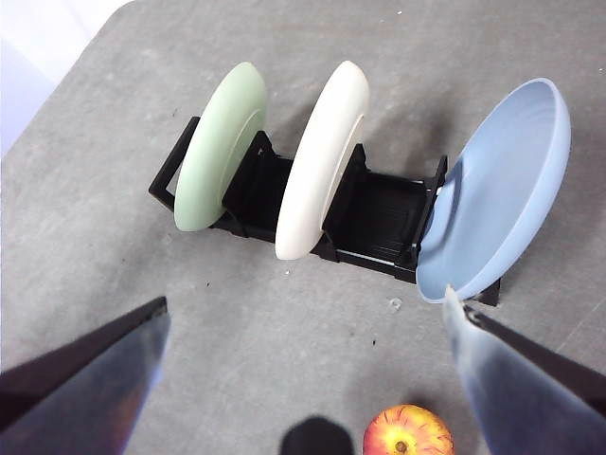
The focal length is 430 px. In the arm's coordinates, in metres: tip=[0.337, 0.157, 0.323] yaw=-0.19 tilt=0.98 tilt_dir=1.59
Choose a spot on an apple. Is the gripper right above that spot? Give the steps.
Apple: at (406, 430)
Spot straight below the gripper: (398, 426)
Error right in the picture ~ 0.007 m
Error up in the picture ~ -0.004 m
Picture right, in the arm's axes = (cos(yaw), sin(yaw)) = (cos(-0.19), sin(-0.19)) = (0.982, -0.189)
Picture up, in the arm's axes = (-sin(yaw), cos(yaw)) = (0.189, 0.982)
Move = error right * picture right + error up * picture up = 0.007 * (0.982, -0.189) + (-0.004) * (0.189, 0.982) = (0.006, -0.005) m
New position = tip + move = (0.337, 0.157) + (0.006, -0.005) = (0.343, 0.152) m
Distance to move = sqrt(0.006**2 + (-0.005)**2) = 0.008 m
Lined up (within 0.02 m)? 0.008 < 0.02, so yes
